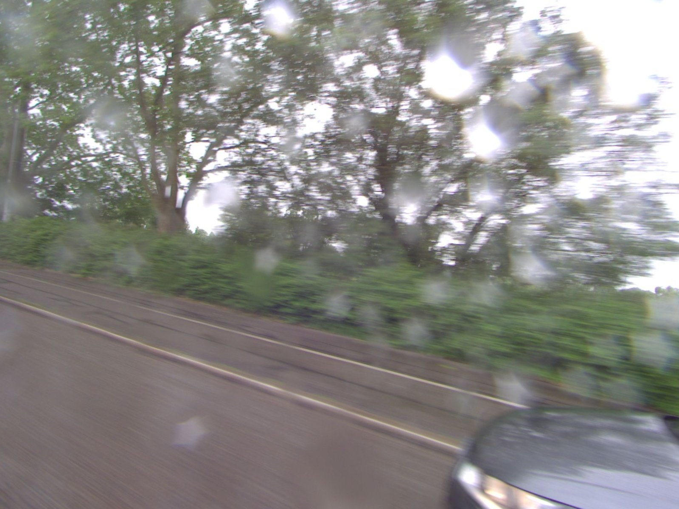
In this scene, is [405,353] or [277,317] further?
[277,317]

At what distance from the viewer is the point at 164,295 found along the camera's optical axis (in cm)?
1111

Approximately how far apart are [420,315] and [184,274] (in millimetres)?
6526

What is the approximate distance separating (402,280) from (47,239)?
12.7 meters

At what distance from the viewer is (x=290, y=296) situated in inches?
367

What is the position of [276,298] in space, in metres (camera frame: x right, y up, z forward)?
(-1.42, -0.97, 9.38)

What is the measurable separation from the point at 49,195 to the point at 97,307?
14.3 metres

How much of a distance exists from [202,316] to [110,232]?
22.1ft

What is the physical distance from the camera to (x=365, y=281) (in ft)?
30.6

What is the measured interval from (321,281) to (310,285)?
0.85 ft

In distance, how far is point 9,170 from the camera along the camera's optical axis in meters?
19.3

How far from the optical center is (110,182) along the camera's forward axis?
17.3 m

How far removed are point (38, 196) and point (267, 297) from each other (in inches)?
670

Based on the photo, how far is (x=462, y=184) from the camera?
28.4ft

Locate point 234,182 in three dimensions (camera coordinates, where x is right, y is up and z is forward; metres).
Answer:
(-3.11, 2.05, 12.33)

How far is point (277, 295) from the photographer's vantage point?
963 cm

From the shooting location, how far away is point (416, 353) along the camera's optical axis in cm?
794

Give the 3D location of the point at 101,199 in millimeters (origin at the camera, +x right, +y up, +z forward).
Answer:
(-10724, 2378, 18339)

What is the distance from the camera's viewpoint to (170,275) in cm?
1116

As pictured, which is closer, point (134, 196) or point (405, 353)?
point (405, 353)

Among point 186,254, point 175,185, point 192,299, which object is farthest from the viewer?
point 175,185

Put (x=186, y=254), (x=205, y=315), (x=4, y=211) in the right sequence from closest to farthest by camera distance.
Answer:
(x=205, y=315)
(x=186, y=254)
(x=4, y=211)

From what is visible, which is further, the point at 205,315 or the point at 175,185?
the point at 175,185
